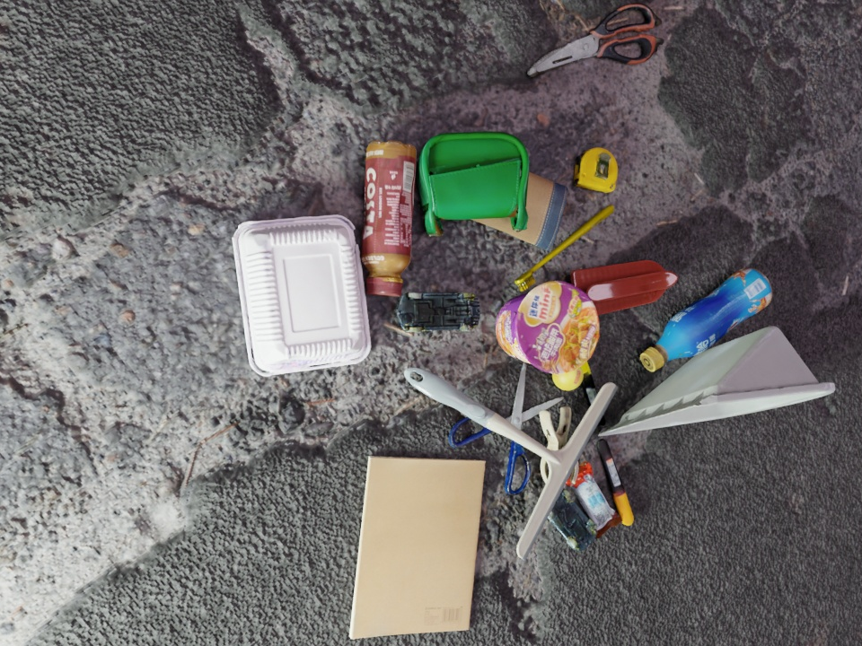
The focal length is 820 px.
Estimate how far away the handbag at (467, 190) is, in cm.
97.4
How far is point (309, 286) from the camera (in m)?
0.881
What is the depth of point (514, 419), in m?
1.034
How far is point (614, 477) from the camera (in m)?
1.103
